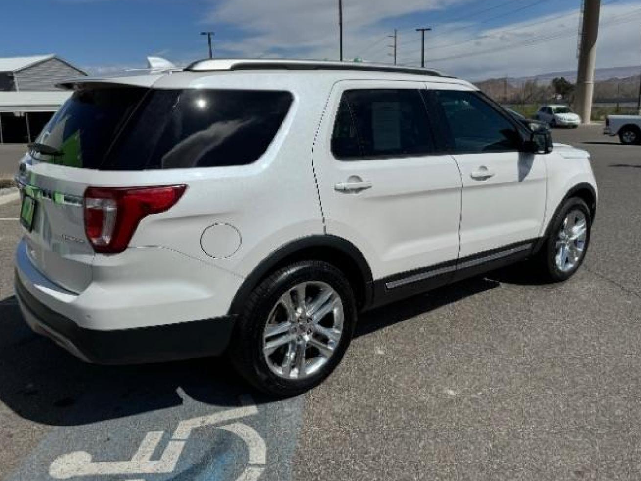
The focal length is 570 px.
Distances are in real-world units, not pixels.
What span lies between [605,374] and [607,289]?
172cm

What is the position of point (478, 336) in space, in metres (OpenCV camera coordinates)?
(1.11, 0.67, 4.03)

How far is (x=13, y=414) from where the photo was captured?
10.1ft

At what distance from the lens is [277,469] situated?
2.61 metres

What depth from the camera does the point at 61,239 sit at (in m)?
2.76

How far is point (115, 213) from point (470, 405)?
2099 mm

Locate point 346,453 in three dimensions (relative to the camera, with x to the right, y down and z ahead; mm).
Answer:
(126, 1015, 2725)

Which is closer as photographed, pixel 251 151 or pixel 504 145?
pixel 251 151

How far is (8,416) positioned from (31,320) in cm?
52

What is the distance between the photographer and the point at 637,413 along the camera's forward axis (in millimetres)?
3027

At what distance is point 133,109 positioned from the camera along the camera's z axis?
2701 mm

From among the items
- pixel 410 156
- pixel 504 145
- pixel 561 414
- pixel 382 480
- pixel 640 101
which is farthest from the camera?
pixel 640 101

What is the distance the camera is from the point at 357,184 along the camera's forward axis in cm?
324

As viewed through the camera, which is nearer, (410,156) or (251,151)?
(251,151)

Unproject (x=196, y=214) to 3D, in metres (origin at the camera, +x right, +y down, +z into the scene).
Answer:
(-0.58, -0.12, 2.65)

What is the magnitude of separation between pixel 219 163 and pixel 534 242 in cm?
300

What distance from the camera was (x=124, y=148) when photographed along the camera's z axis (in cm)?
262

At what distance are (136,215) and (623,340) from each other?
329 centimetres

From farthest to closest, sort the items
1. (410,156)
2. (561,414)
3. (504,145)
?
(504,145) > (410,156) > (561,414)

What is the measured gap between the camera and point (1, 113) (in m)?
38.2

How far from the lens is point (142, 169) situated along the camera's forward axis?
8.45ft

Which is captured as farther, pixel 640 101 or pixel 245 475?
pixel 640 101

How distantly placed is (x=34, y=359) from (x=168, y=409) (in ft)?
3.92
